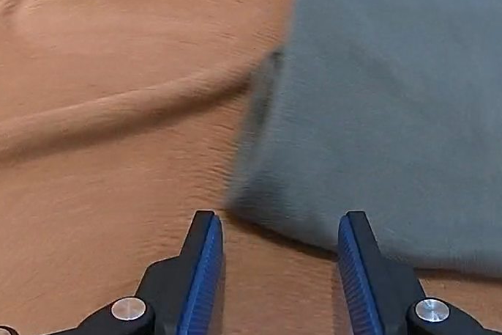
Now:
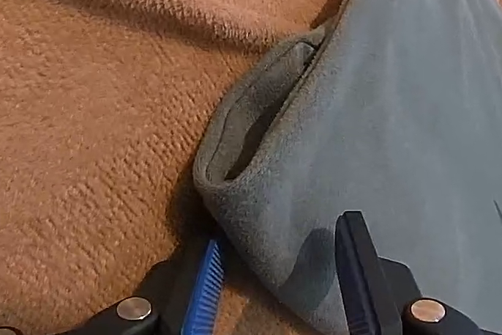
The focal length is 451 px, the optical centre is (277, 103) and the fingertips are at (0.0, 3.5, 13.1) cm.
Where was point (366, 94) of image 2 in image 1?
[352, 58]
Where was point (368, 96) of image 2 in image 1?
[355, 59]
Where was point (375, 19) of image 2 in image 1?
out of view
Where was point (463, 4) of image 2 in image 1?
out of view
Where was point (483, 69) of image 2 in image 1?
out of view
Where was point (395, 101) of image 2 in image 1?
[392, 46]
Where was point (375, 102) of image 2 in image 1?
[365, 60]
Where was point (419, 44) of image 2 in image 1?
out of view
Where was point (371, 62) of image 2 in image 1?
[344, 31]
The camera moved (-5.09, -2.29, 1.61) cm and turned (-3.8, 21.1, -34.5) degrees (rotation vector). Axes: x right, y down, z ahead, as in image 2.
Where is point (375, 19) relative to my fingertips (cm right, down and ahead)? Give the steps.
In image 1: out of view, so can't triangulate
Depth ≈ 17.8 cm
Right of the camera ≈ 4.0 cm
Down from the camera ≈ -3.4 cm
Offset = (right, down, depth) − fingertips = (4.0, -3.4, 17.8) − (0.0, 3.5, 13.1) = (4.0, -6.9, 4.7) cm
Between the fingers? no
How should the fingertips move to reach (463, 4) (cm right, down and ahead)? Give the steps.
In image 1: out of view, so can't triangulate
Depth ≈ 28.7 cm
Right of the camera ≈ 12.9 cm
Down from the camera ≈ -6.8 cm
Offset = (right, down, depth) − fingertips = (12.9, -6.8, 28.7) − (0.0, 3.5, 13.1) = (12.9, -10.3, 15.6) cm
Between the fingers? no
